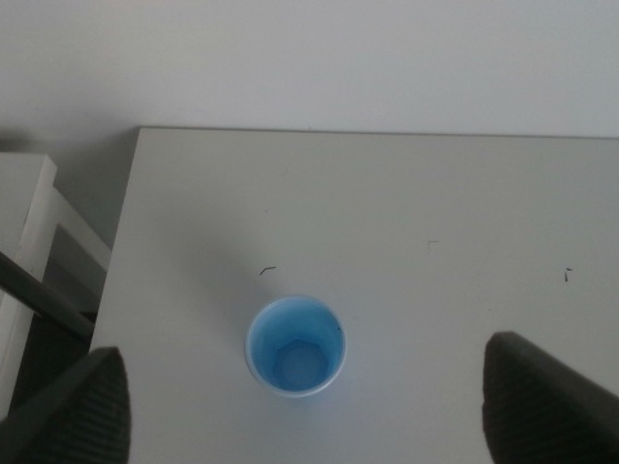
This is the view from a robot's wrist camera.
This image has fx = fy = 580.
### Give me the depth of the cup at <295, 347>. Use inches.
I'd say 19.1 inches.

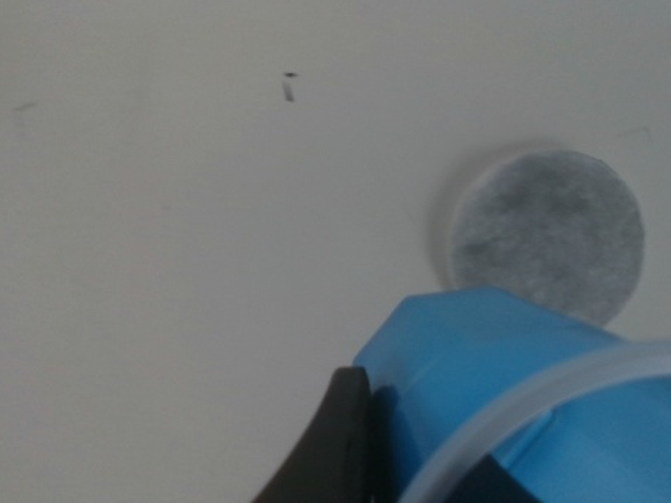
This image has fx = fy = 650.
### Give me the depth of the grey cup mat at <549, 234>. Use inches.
I'd say 11.3 inches.

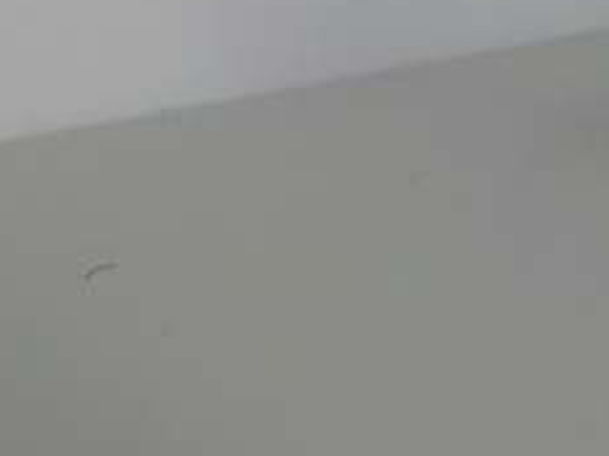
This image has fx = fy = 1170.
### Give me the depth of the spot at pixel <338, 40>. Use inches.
I'd say 25.2 inches.

